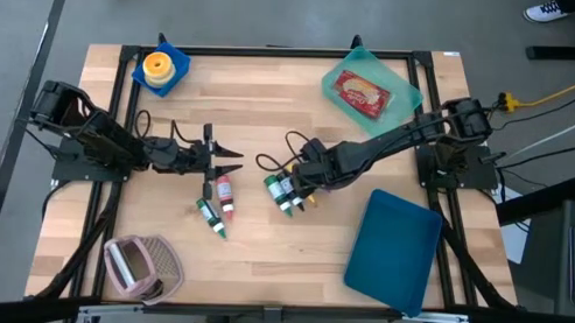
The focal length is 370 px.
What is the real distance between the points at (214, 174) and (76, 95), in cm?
34.6
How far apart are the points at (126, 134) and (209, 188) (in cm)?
22.2
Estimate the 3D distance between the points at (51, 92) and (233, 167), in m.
0.424
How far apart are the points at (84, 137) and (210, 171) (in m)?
0.288
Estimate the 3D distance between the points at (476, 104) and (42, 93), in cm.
80.1
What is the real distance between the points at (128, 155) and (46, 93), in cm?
23.1
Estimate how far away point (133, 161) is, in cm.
85.5
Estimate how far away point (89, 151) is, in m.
0.888
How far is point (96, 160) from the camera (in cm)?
91.4
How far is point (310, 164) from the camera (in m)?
0.846
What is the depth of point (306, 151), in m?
0.934
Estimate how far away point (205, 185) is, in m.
0.867
